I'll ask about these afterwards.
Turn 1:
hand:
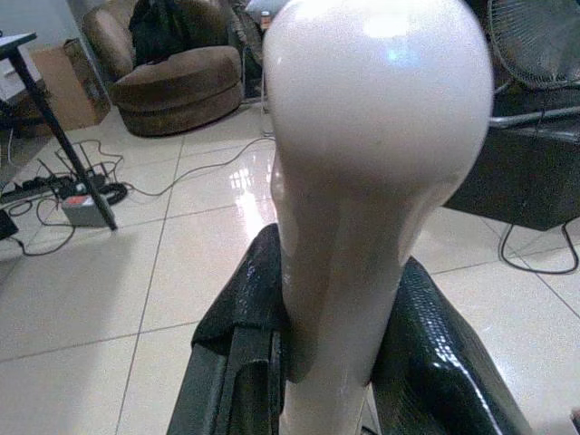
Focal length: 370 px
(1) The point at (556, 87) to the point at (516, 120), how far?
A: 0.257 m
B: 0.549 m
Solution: A
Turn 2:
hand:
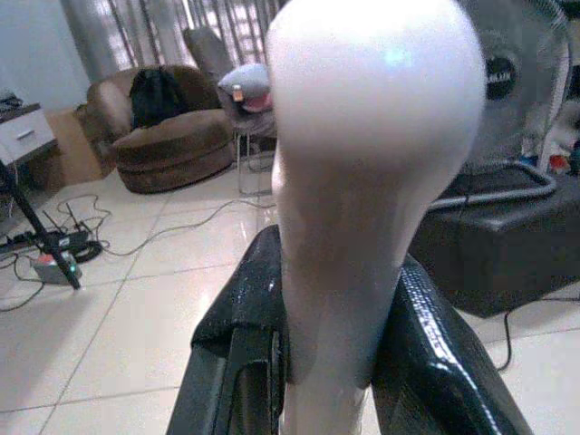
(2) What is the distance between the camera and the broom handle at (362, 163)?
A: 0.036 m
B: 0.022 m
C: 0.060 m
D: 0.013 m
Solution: C
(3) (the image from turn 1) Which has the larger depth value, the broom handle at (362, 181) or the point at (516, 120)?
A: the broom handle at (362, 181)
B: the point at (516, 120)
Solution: B
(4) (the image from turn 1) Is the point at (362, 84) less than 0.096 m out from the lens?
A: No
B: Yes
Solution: B
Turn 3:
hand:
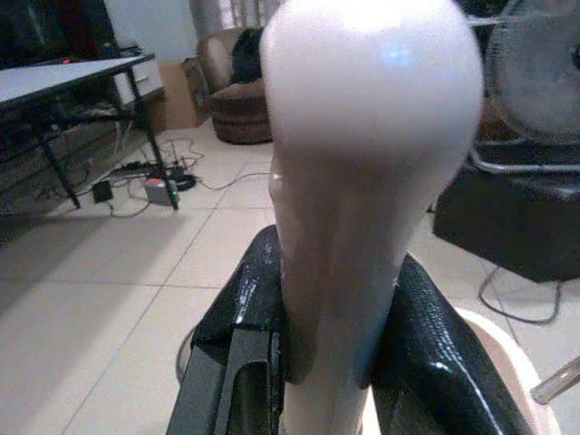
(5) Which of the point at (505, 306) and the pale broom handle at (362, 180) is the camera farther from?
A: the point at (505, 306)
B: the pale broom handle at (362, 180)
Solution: A
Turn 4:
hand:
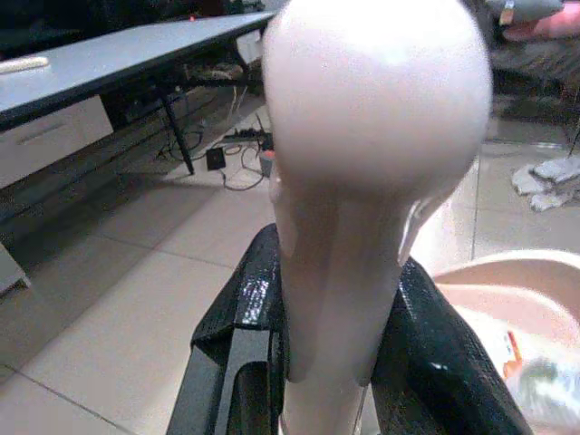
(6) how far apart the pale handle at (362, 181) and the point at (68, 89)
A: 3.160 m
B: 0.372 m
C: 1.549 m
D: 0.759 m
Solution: D
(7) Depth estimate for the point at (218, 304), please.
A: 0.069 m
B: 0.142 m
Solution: A
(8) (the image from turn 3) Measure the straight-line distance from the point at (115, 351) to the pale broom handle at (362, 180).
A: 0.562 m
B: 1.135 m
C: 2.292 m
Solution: B
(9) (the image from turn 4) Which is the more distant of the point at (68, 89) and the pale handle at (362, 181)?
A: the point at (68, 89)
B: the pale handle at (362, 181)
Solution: A
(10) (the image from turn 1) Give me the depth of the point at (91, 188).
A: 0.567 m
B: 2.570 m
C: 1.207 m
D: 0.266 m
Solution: C
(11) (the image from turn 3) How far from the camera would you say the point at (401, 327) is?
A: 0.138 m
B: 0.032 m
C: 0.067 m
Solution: C
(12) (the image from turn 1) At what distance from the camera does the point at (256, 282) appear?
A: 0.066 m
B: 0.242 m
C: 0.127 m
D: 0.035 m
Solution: A
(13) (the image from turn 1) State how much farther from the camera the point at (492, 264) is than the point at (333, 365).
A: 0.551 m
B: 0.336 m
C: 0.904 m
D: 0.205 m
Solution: C
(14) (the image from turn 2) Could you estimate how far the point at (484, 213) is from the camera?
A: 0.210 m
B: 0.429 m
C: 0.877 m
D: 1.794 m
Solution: C
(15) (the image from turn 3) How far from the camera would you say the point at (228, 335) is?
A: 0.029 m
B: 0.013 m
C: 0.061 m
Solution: C
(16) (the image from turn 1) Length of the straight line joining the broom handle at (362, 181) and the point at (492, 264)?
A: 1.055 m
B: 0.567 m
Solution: A
